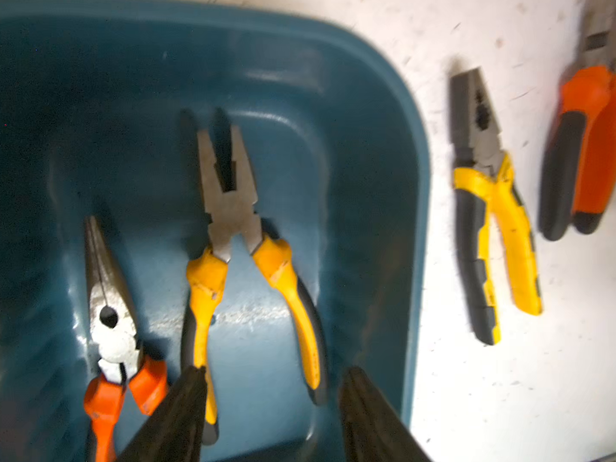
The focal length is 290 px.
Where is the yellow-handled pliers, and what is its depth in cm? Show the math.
Pixel: (483, 173)
Edges: (456, 209), (522, 201)
Apparent size = √((522 - 456)² + (209 - 201)²) = 66 px
Physical size ≈ 4.1 cm
Depth = focal length · physical size / apparent size = 290 · 4.1 / 66 = 18.0 cm
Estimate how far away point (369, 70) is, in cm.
9.5
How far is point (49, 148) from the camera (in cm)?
12.5
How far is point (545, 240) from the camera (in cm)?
22.1
